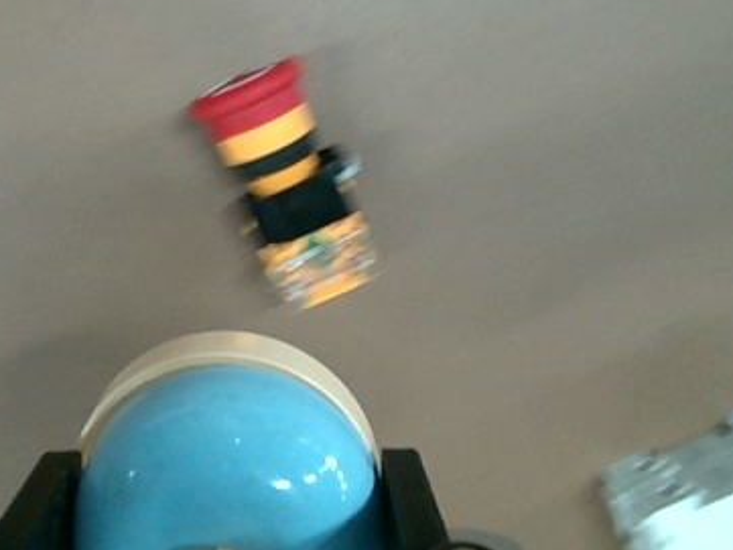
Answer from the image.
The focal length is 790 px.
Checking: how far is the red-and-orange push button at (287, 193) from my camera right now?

25.0 cm

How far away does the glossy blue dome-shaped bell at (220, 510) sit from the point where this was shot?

13.2 cm

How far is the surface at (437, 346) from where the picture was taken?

30.2 cm

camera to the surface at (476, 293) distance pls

29.9 cm

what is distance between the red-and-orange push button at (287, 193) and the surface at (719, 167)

16.3 cm

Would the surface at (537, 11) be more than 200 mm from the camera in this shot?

yep

